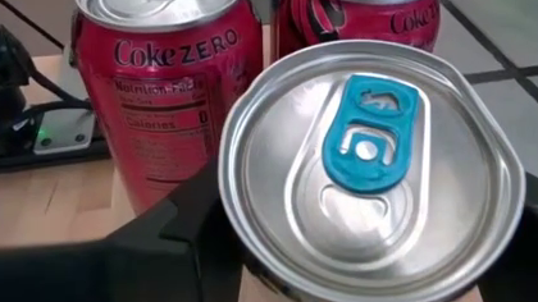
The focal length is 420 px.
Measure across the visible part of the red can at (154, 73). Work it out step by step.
Actual size ≈ 6.3 cm
Edges: (93, 101), (260, 27)
Size in pixels = √((260 − 93)² + (101 − 27)²) = 183 px
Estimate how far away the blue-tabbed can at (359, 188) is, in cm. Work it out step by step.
Actual size ≈ 5.6 cm
Edges: (248, 250), (489, 116)
Size in pixels = √((489 − 248)² + (250 − 116)²) = 276 px
Depth = focal length × actual size / size in pixels = 420 × 5.6 / 276 = 8.5 cm
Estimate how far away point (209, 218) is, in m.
0.069
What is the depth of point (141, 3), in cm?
12.8
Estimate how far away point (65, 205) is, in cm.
38.0
